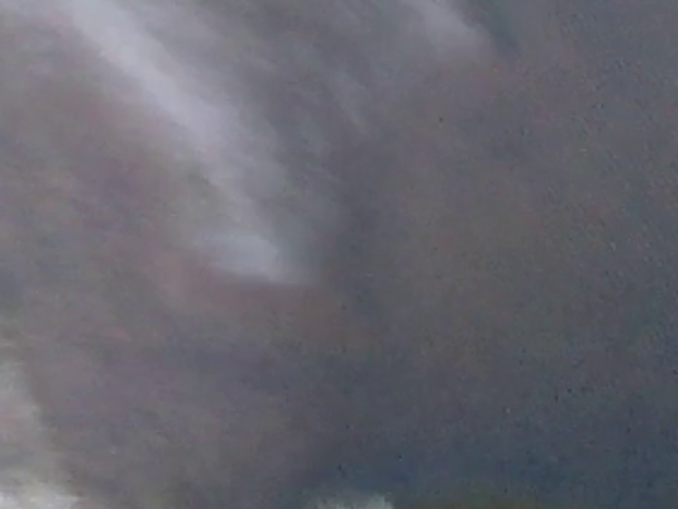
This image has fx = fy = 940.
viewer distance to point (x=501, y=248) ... 10 centimetres.
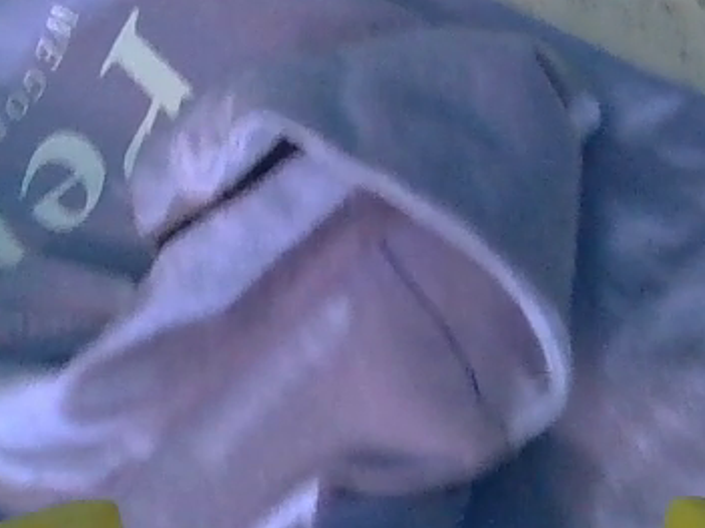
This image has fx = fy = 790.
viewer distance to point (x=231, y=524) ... 17 centimetres.
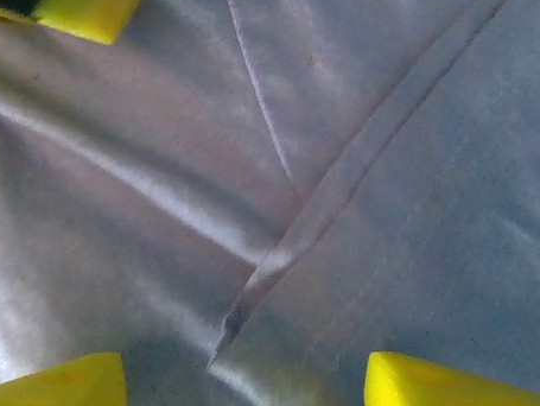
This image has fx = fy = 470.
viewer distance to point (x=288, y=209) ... 11 centimetres.
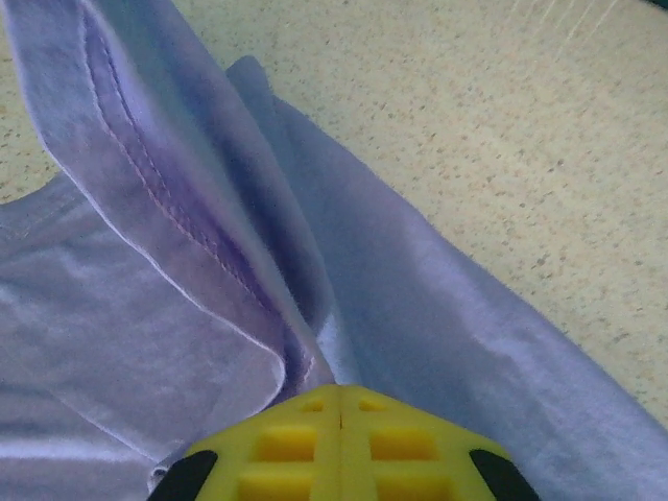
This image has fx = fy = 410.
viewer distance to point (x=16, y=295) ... 18 centimetres.
